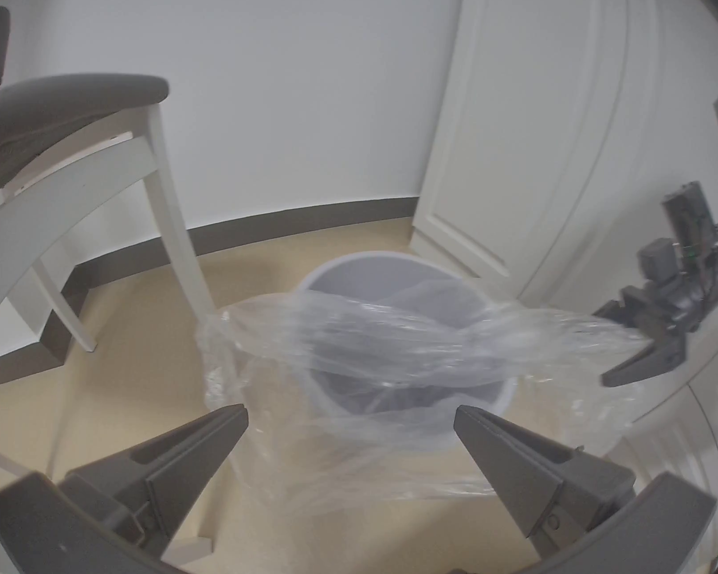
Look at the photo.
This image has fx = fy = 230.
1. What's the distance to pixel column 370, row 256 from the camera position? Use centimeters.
About 28.9 centimetres.
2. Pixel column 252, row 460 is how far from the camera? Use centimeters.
About 26.9 centimetres.
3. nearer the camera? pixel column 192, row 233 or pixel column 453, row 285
Pixel column 453, row 285.
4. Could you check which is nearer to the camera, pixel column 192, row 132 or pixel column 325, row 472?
Pixel column 325, row 472.
